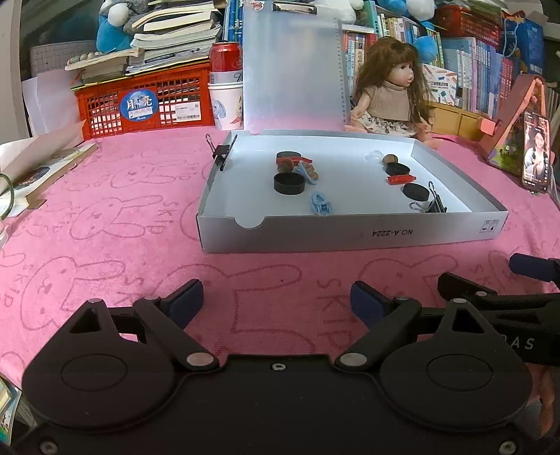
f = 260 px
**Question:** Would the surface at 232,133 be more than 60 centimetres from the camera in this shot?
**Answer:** no

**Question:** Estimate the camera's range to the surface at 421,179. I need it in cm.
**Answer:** 32.2 centimetres.

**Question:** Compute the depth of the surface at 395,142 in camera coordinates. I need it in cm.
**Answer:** 38.5 centimetres.

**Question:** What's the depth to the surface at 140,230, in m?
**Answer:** Depth: 0.220 metres.

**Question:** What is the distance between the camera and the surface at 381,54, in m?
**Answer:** It's about 0.417 metres away.

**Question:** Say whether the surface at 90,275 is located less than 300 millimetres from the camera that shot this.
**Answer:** yes

